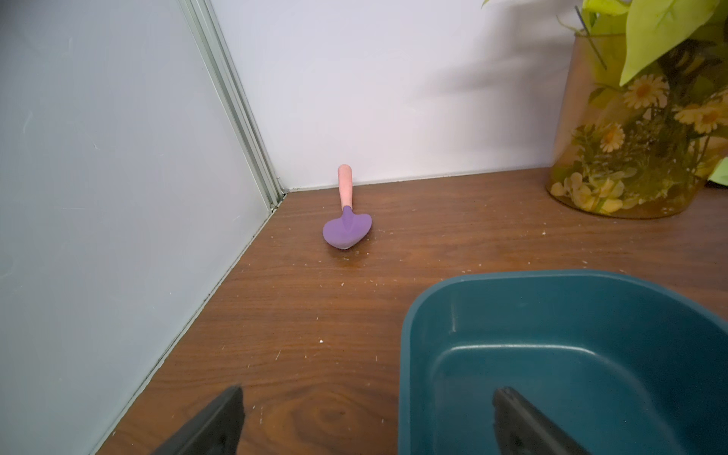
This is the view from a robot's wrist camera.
Question: What is the distance between the camera and the point at (x=168, y=420) in centimeters? Answer in a sentence.
Answer: The range from the camera to the point at (x=168, y=420) is 21.7 cm.

Question: What is the distance between the camera and the point at (x=667, y=85) in centimeters? Answer in a sentence.
Answer: The range from the camera to the point at (x=667, y=85) is 23.3 cm.

Question: What is the distance between the camera and the point at (x=333, y=391) in centimeters? Answer in a sentence.
Answer: The range from the camera to the point at (x=333, y=391) is 20.7 cm.

Question: What is the distance between the camera and the point at (x=638, y=174) in centimeters? Answer in a sentence.
Answer: The range from the camera to the point at (x=638, y=174) is 27.5 cm.

